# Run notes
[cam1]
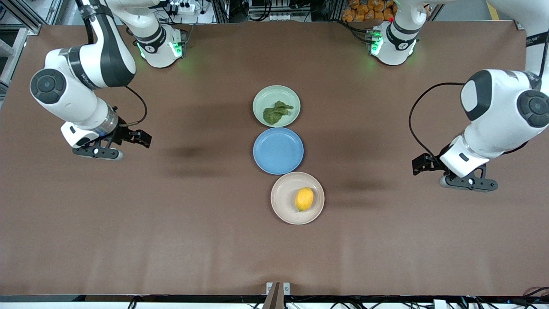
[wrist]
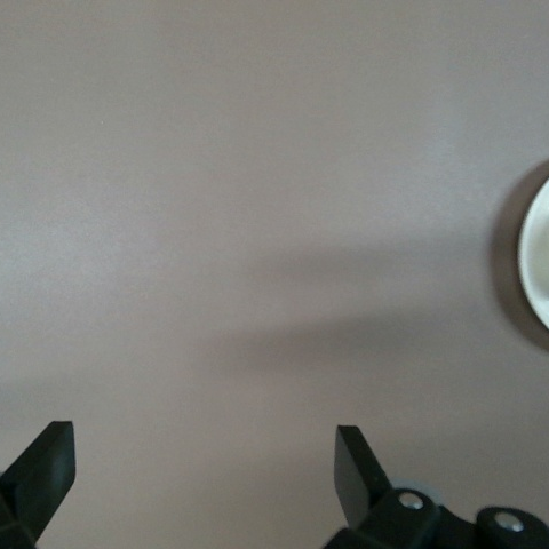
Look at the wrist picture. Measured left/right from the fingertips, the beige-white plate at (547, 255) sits 29.9 centimeters to the right.
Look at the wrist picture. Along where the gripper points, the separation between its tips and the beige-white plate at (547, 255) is 24.7 centimeters.
